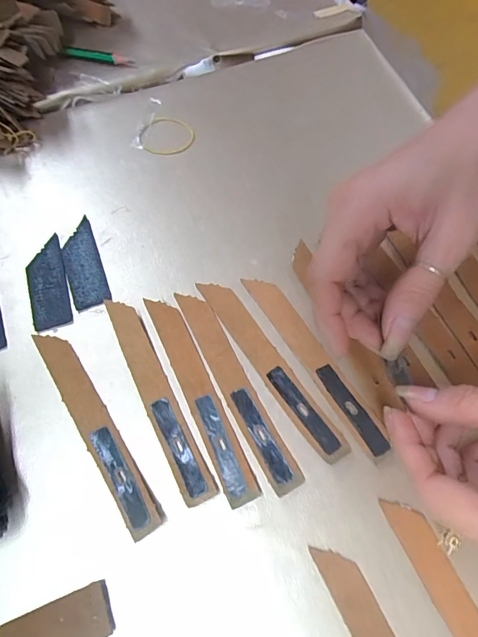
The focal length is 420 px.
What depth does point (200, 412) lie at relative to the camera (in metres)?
0.226

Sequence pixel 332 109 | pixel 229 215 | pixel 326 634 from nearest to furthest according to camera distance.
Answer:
pixel 326 634
pixel 229 215
pixel 332 109

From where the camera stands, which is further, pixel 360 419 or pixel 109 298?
pixel 109 298

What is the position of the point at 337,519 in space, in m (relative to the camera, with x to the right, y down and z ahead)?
(0.049, 0.099, 0.205)

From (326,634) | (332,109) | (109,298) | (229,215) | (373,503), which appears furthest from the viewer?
(332,109)

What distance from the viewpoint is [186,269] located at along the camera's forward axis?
265 mm

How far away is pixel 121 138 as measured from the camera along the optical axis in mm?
313

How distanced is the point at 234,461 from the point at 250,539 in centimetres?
3.7

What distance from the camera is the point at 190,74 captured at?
34.1cm

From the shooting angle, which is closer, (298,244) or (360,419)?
(360,419)

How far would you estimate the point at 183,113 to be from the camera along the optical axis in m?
0.328

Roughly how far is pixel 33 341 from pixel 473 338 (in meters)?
0.257

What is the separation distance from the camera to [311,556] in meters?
0.197

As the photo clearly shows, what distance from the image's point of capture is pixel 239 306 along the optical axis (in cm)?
25.3

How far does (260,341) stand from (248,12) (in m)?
0.317

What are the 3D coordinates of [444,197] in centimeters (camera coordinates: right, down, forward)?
(9.2, -5.4, 18.6)

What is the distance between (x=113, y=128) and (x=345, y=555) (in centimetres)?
32.1

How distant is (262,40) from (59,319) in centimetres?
29.0

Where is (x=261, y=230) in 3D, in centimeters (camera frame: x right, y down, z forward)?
(1.5, -5.9, 27.9)

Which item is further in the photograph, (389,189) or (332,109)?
(332,109)

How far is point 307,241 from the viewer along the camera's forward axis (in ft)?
0.889

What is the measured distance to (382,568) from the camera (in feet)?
0.646

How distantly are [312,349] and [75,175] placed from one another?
20.9cm
